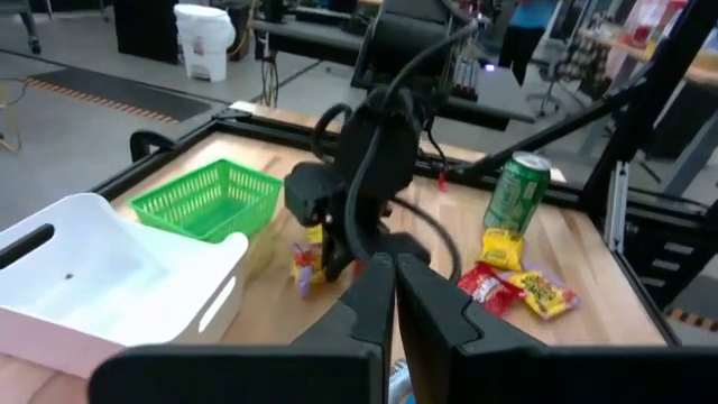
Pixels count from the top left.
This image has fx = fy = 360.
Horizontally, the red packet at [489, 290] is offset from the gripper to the right.
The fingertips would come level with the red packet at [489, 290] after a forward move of 0.277 metres.
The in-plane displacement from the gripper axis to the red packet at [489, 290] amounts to 0.141 metres to the right and 0.187 metres down.
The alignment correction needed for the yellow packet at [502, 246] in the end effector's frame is 0.183 metres to the right and 0.169 metres down.
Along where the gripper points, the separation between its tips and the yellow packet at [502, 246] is 0.358 metres.
